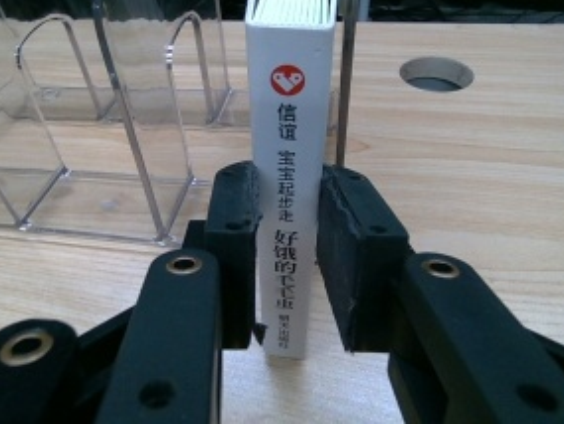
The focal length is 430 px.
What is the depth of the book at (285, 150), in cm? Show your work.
Actual span ≈ 1.5 cm
Endpoints: (253, 148), (324, 154)
Span in pixels = √((324 - 253)² + (154 - 148)²) = 71 px
Distance = focal length × actual span / span in pixels = 430 × 1.5 / 71 = 9.1 cm
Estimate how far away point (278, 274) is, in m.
0.124
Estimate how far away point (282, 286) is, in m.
0.129
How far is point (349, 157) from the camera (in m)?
0.250
